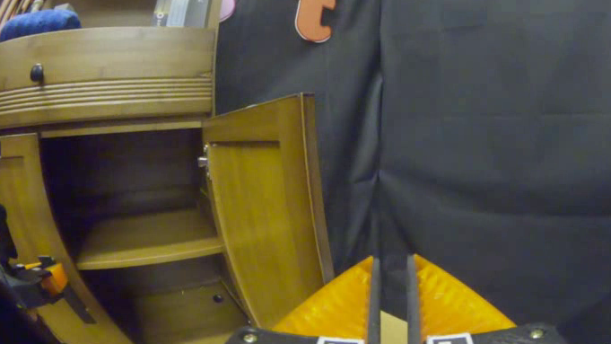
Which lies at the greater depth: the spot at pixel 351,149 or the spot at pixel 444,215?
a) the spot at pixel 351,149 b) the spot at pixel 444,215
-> a
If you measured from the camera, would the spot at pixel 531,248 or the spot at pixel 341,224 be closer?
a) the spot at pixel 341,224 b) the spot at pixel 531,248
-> b
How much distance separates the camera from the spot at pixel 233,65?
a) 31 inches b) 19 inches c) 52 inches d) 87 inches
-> a
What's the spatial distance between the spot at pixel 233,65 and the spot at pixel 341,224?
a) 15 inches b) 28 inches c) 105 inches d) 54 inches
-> b
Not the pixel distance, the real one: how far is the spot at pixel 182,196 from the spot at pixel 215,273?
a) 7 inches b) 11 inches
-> b
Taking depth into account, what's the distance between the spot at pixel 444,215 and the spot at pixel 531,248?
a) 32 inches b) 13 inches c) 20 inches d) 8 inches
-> b
